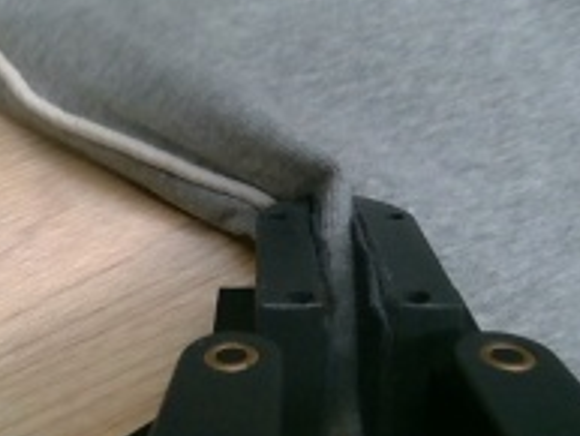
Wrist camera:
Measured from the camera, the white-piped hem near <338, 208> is 10 cm away.
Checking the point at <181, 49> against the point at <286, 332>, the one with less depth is the point at <286, 332>.
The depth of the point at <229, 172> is 10 cm.
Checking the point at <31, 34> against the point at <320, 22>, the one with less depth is the point at <31, 34>.
